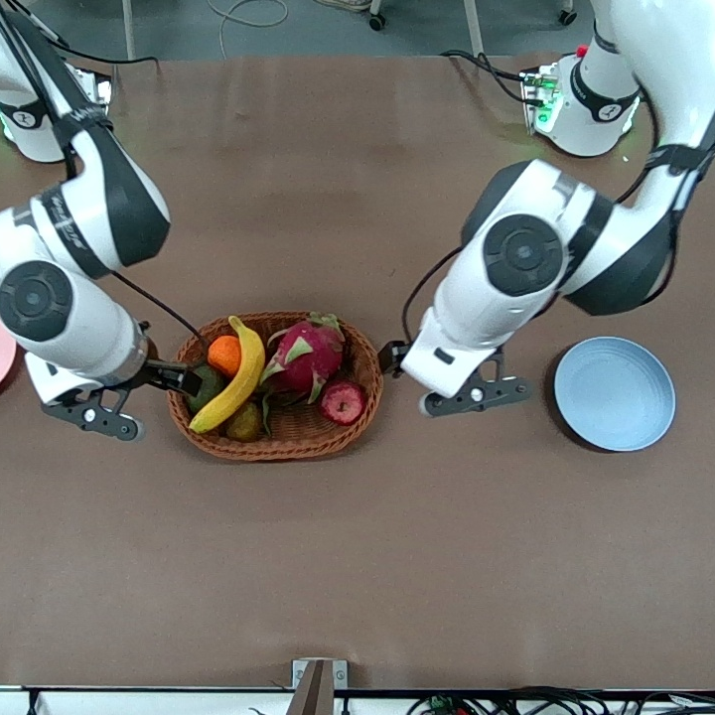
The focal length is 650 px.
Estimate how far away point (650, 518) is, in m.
1.038
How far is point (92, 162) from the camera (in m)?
0.617
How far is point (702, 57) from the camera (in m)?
0.560
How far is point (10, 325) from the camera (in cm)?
55.8
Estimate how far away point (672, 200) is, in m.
0.581
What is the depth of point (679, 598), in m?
0.995
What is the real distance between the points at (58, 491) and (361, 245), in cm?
67.9
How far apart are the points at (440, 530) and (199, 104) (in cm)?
95.4
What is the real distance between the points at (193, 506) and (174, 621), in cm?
17.2
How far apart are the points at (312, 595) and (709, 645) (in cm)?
59.2
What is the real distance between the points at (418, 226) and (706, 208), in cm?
54.9
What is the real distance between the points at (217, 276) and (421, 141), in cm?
48.9
